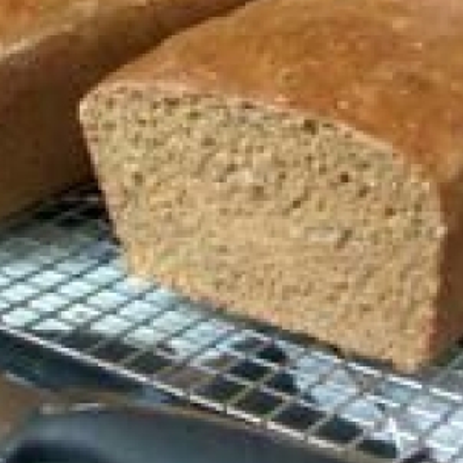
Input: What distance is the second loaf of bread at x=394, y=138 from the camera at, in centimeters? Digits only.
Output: 69.3
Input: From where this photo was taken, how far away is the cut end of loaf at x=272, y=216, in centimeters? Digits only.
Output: 72.3
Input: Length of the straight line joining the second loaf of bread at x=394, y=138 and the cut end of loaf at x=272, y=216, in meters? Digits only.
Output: 0.051
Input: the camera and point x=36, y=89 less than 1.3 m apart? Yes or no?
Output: yes
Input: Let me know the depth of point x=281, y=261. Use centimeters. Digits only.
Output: 72.5
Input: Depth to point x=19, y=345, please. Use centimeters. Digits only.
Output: 73.8
